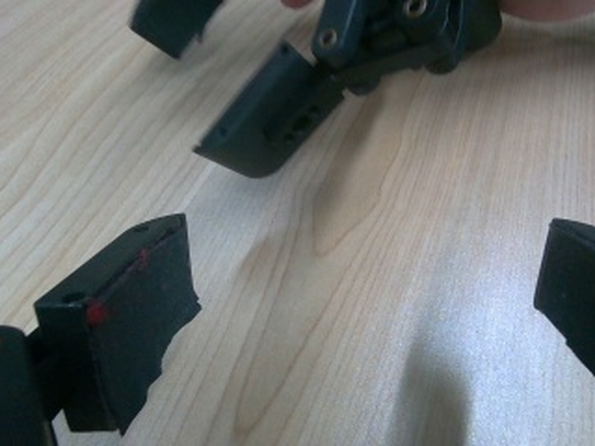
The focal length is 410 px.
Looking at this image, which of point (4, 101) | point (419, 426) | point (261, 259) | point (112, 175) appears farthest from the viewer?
point (4, 101)

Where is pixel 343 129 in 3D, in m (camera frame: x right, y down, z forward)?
(0.020, -0.040, 0.170)

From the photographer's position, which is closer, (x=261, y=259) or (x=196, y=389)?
(x=196, y=389)

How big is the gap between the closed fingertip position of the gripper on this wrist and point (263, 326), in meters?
0.039

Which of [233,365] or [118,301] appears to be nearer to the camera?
[118,301]

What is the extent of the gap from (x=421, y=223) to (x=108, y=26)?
185 mm

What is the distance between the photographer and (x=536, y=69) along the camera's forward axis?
0.632 feet

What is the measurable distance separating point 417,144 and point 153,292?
12.4 cm

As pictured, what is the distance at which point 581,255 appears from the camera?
0.252 ft

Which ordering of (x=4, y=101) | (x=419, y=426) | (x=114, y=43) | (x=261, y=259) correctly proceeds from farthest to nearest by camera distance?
(x=114, y=43) → (x=4, y=101) → (x=261, y=259) → (x=419, y=426)

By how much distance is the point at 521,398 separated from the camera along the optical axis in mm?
112

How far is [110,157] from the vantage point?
0.163 meters

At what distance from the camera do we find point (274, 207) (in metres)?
0.149

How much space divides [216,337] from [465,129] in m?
0.132

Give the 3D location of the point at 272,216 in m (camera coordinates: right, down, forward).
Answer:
(-0.009, -0.002, 0.147)

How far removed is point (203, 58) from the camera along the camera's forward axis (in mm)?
197

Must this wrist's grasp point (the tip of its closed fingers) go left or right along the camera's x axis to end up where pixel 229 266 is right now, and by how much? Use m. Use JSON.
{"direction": "left", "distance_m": 0.040}

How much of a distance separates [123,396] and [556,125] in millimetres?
191

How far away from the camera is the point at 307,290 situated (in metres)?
0.131

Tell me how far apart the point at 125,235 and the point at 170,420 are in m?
0.056

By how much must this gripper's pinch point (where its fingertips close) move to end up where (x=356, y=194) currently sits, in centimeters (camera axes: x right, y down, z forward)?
(0.4, -1.9, 3.9)

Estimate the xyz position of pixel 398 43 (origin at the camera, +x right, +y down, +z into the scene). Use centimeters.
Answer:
(2.5, -4.4, 9.6)

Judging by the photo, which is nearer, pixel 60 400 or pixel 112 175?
pixel 60 400

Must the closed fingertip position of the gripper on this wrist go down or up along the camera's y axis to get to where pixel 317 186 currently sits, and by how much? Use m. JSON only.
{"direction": "up", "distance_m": 0.021}

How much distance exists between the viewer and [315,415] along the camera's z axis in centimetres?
11.1

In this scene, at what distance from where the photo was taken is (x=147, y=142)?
0.167 meters

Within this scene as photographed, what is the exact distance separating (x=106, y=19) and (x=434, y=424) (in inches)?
9.27
